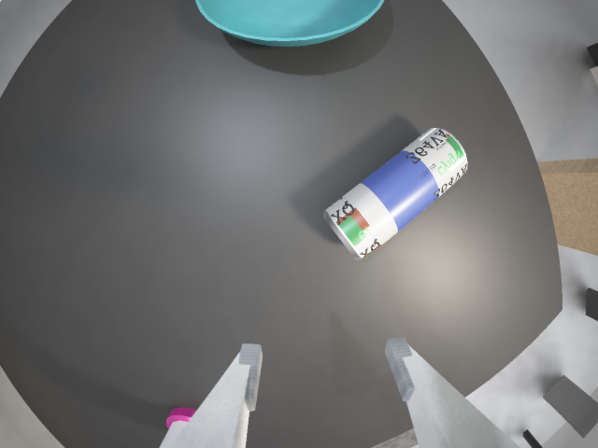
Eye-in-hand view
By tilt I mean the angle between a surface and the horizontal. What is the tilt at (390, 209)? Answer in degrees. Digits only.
1
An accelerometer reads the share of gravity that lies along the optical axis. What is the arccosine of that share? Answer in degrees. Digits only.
7
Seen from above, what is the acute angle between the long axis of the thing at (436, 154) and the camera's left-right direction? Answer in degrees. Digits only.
38
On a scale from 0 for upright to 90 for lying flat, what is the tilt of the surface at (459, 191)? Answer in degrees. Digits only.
90
